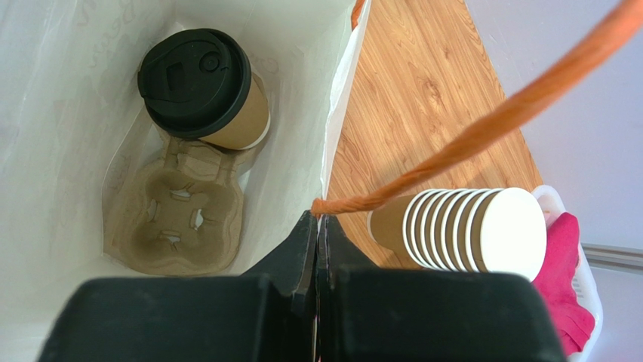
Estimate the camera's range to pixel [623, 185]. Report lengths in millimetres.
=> about 504 mm
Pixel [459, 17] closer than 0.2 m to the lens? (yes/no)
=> no
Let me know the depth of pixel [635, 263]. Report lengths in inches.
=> about 21.1 in
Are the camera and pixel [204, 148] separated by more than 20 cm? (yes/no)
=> yes
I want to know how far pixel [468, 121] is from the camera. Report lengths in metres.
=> about 0.527 m
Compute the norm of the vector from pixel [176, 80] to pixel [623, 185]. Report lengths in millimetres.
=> about 645 mm
